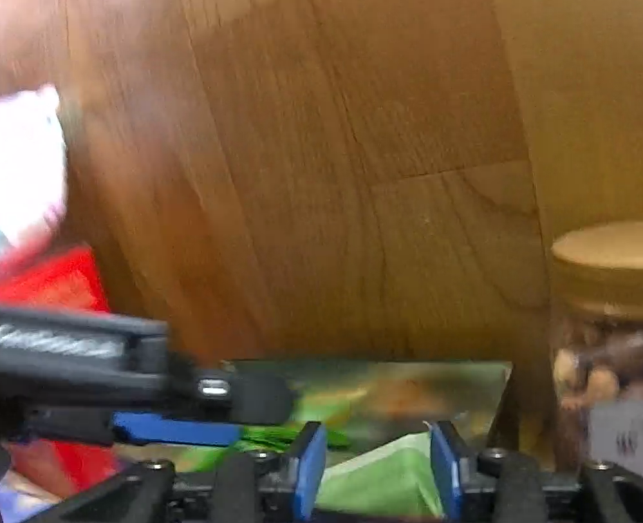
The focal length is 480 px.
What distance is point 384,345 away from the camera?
10.67 inches

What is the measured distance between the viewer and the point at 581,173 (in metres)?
0.187

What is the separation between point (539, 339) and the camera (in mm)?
220

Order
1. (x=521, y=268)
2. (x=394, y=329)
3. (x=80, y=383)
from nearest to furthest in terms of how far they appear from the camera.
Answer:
(x=80, y=383), (x=521, y=268), (x=394, y=329)

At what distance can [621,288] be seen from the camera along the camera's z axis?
12.7 centimetres

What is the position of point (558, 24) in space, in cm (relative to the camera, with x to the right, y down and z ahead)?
(9.7, -10.7, 17.1)

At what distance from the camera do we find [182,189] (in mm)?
314

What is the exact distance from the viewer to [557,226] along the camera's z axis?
200 mm

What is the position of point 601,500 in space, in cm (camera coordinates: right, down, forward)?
(4.6, 3.9, 6.2)

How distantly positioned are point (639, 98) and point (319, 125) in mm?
158

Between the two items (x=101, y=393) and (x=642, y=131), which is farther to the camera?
(x=642, y=131)

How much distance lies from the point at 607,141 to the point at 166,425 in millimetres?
227

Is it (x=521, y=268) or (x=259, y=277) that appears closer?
(x=521, y=268)

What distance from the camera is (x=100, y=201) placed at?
0.361m

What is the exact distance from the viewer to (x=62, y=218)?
343 mm

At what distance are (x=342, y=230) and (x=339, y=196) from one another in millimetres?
19

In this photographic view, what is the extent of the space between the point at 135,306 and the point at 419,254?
25.0cm

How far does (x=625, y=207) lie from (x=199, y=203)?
0.251 m

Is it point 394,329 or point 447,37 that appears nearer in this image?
point 447,37

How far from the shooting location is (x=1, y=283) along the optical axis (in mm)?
285

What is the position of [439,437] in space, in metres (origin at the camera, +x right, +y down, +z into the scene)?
(0.030, 0.045, 0.115)

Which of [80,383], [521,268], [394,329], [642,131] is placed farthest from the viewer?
[394,329]

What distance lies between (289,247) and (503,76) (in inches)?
6.05
